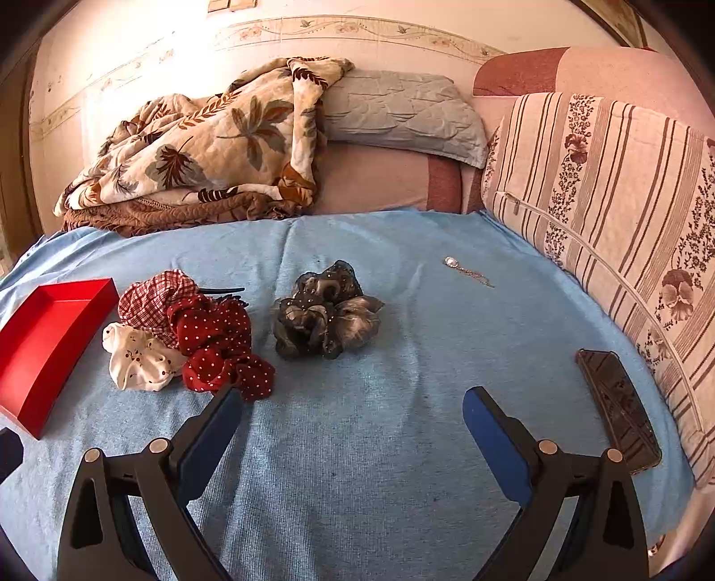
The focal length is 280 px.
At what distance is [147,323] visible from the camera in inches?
6.45

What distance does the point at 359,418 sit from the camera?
187 mm

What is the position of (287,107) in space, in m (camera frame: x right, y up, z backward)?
(-0.125, 0.385, -0.410)

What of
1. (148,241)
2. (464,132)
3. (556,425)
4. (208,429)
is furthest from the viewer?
(464,132)

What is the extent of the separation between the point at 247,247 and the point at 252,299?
0.137 metres

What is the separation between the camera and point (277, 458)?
156 mm

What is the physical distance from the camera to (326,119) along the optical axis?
43.7 centimetres

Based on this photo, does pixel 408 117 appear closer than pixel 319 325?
No

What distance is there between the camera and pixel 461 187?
0.593m

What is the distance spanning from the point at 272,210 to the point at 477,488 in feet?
1.806

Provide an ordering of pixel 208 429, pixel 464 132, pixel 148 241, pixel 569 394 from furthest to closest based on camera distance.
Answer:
1. pixel 464 132
2. pixel 148 241
3. pixel 569 394
4. pixel 208 429

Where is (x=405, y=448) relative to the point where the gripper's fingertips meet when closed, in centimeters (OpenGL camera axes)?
(3.4, -5.9, -3.6)

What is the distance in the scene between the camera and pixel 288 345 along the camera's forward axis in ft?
0.714

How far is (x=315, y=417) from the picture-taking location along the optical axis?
186 mm

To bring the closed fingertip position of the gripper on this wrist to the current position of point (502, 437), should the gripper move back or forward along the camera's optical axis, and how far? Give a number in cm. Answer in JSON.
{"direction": "back", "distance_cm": 5.6}

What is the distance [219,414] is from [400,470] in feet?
0.404

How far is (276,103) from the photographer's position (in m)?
0.404

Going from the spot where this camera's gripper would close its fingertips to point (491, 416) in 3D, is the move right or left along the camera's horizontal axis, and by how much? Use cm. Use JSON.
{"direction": "right", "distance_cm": 4.8}

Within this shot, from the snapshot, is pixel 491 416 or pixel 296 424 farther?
pixel 296 424

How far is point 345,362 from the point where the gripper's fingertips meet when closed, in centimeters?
10.1

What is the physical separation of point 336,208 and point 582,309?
0.501 metres

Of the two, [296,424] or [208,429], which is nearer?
[208,429]

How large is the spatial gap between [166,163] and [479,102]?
0.812 meters

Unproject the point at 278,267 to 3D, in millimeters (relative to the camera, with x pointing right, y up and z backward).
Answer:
(-99, 54, -352)

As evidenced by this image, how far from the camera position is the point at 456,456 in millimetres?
158

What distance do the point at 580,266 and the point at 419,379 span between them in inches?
13.21

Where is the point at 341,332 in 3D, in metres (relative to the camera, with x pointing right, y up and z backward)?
(-0.009, -0.019, -0.217)
